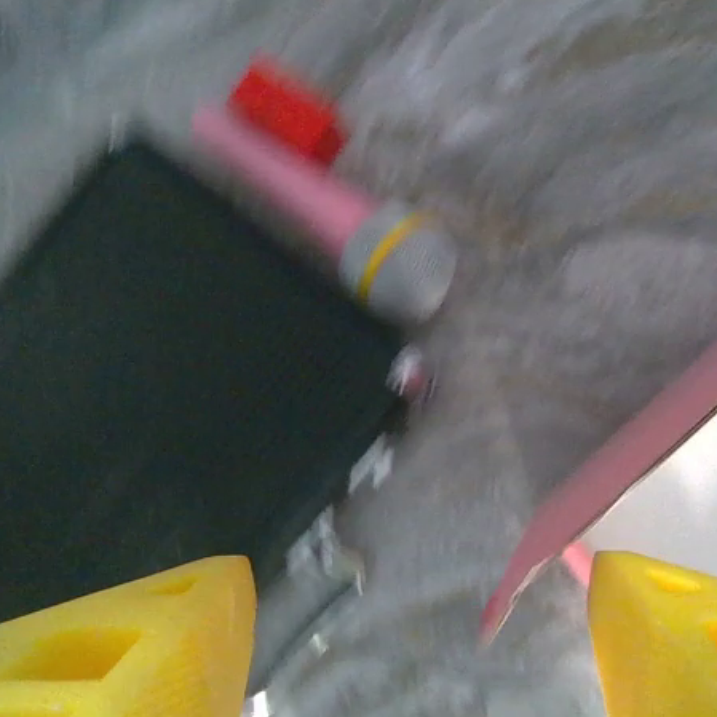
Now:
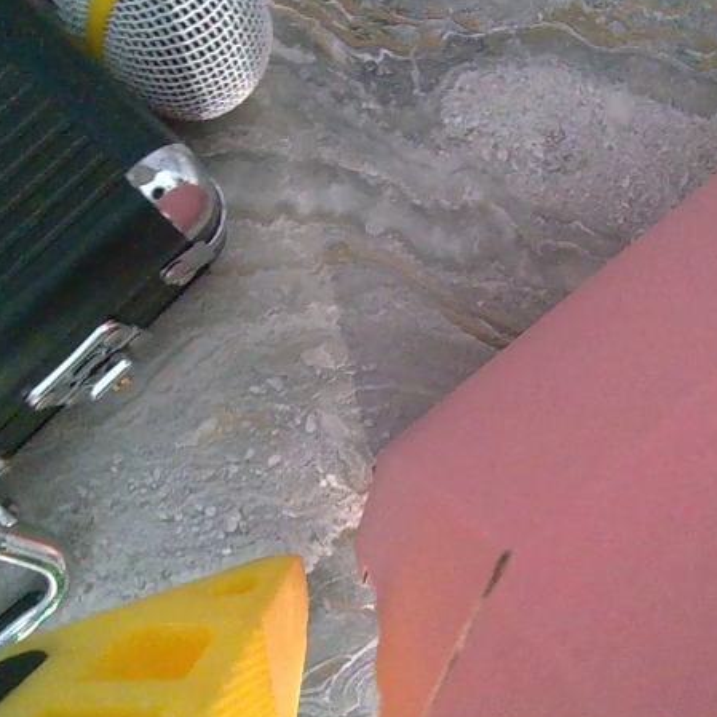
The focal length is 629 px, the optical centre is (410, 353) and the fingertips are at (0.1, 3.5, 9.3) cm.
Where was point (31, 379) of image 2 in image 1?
[348, 474]
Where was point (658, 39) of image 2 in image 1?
out of view
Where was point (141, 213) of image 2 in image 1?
[393, 394]
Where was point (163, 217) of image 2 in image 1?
[402, 399]
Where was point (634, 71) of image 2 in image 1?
[703, 227]
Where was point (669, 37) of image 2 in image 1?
out of view
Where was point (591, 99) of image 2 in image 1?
[671, 253]
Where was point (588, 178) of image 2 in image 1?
[674, 308]
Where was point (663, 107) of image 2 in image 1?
out of view
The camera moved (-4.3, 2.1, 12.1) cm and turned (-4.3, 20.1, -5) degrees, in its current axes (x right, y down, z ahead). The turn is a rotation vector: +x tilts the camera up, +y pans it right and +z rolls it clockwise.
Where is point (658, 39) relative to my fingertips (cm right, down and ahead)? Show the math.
In image 1: out of view, so can't triangulate
Depth by eye ≈ 22.5 cm
Right of the camera ≈ 9.0 cm
Down from the camera ≈ -11.4 cm
Offset = (right, down, depth) - fingertips = (9.0, -11.4, 22.5) - (0.1, 3.5, 9.3) = (8.9, -14.9, 13.2) cm
Between the fingers? no
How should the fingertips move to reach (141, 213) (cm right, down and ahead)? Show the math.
In image 1: (393, 394)
Lens distortion: small
Corrected for the turn = (393, 394) rotated by (4.3, -20.1, 5) degrees = (159, 336)
Shift in y = 336 - 213 = 123 px
Pixels from centre = 336 - 353 = -17 px
Depth = (focal length · move down - pixels from centre · move ahead) / shift = (629 · 2.1 - (-17) · 12.1) / 123 = (1320.9 - (-205.7)) / 123 = 1526.6 / 123 = 12.4 cm
Right of the camera = (x - centre x) · depth / focal length = (141 - 410) · 12.4 / 629 = -5.3 cm
Down from the camera = (y - centre y) · depth / focal length = (213 - 353) · 12.4 / 629 = -2.8 cm
Offset = (right, down, depth) - fingertips = (-5.3, -2.8, 12.4) - (0.1, 3.5, 9.3) = (-5.4, -6.3, 3.1) cm
Between the fingers? no
